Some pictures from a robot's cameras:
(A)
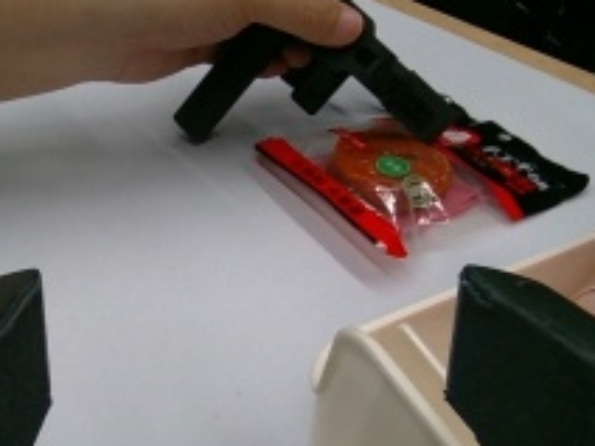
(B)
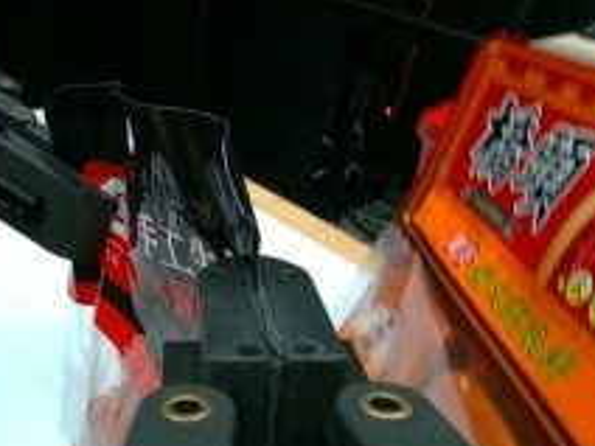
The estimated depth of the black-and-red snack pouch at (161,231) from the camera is 13 cm.
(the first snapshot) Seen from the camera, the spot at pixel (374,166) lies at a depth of 33 cm.
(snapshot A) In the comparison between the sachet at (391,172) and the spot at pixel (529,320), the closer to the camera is the spot at pixel (529,320).
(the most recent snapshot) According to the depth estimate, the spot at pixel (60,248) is 17 cm from the camera.
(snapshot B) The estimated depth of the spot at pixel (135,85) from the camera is 166 cm.
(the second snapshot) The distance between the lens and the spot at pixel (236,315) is 9 cm.
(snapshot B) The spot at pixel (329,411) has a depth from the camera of 8 cm.
